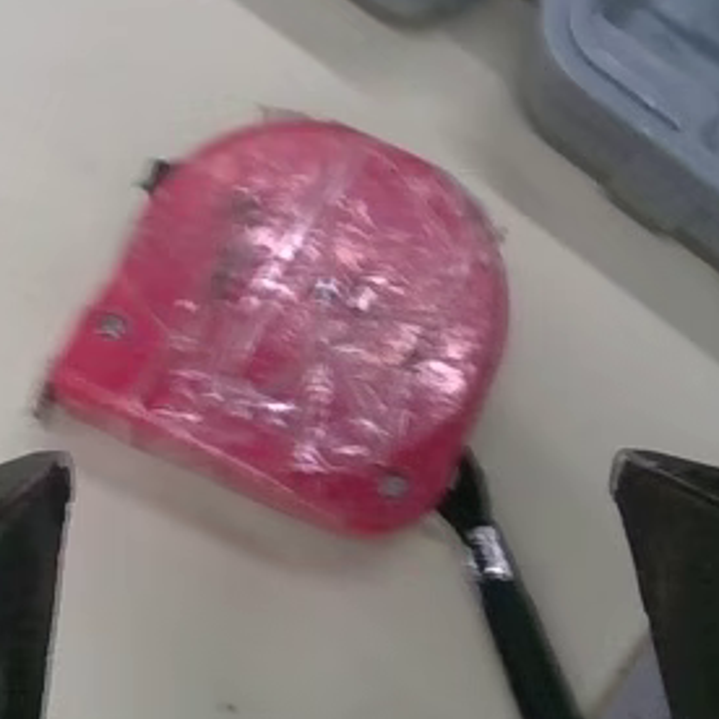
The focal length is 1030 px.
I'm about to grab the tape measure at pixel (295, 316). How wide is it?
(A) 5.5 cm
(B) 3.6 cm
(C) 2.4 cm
(A)

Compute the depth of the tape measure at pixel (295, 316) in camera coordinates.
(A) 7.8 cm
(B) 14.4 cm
(B)

